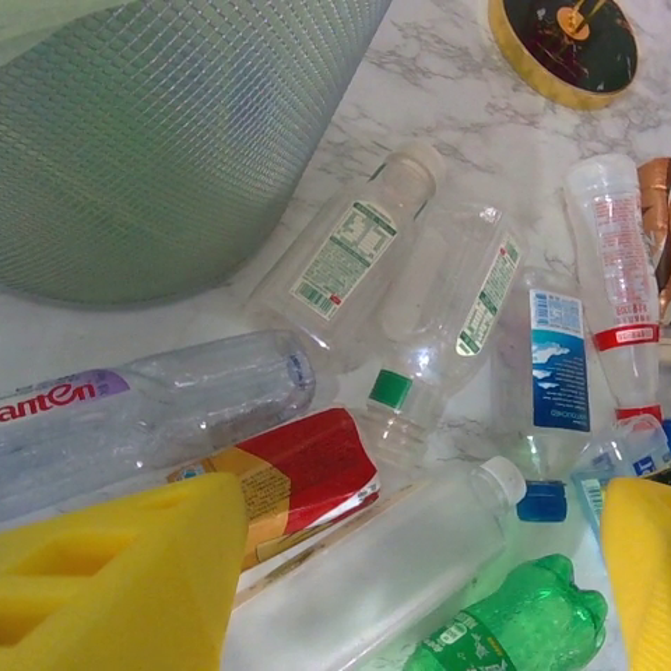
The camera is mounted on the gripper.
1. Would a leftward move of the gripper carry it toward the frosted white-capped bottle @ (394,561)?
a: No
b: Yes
b: Yes
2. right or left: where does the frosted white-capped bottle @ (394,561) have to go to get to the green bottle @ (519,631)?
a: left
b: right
b: right
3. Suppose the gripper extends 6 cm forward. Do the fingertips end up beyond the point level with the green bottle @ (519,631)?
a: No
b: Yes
a: No
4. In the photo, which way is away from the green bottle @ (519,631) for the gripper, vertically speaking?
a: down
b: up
b: up
